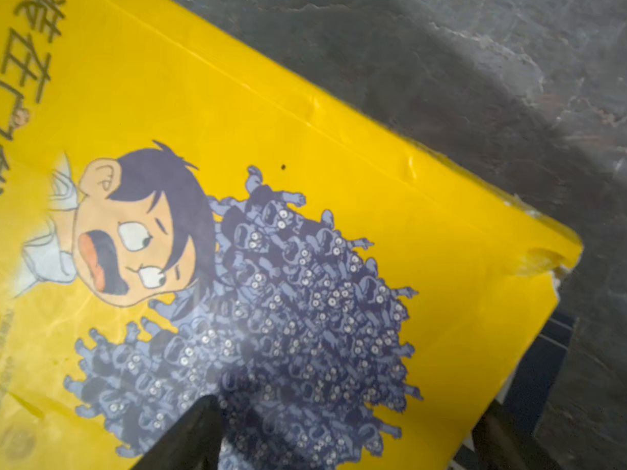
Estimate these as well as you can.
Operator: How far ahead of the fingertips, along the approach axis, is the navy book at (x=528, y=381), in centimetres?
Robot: 1.2
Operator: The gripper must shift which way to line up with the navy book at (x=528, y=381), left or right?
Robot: right
